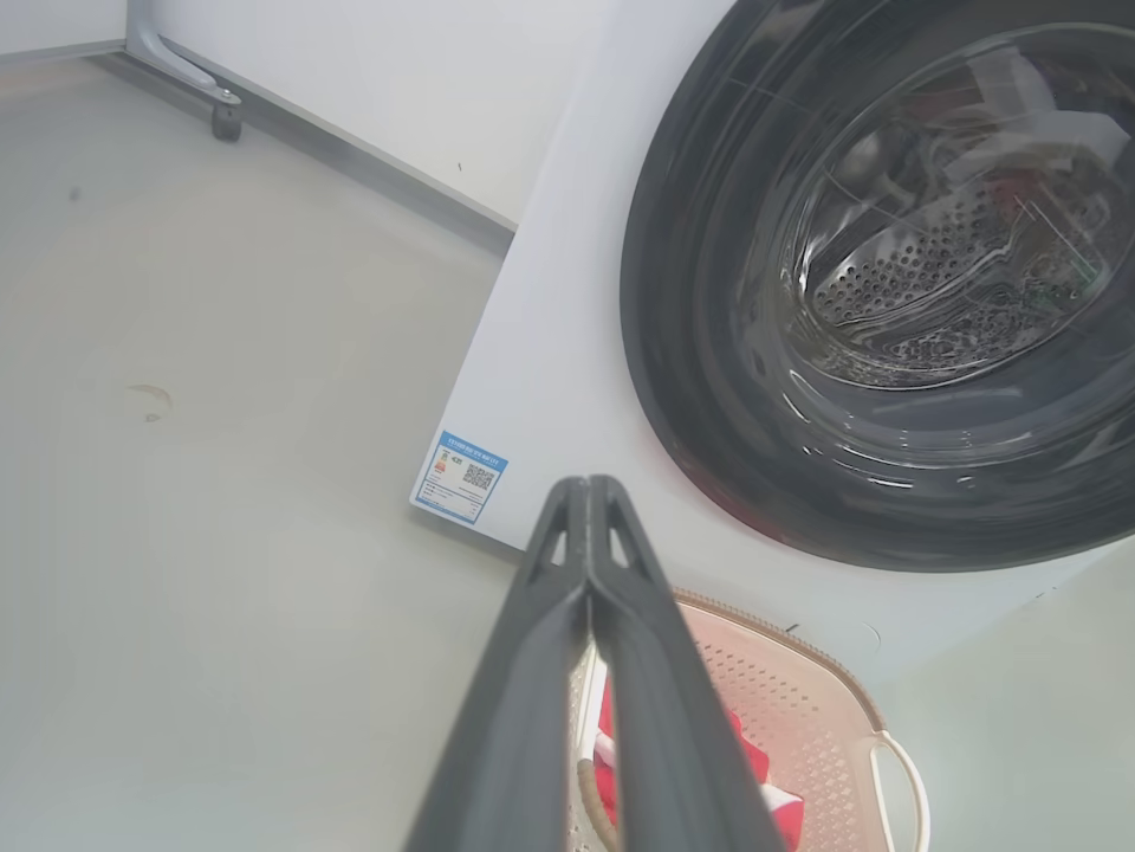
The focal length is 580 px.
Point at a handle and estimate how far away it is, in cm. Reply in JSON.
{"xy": [888, 743], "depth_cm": 51.3}
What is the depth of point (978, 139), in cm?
33.8
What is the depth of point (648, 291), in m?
0.388
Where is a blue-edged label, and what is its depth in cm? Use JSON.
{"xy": [462, 475], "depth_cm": 57.8}
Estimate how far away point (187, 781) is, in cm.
39.9
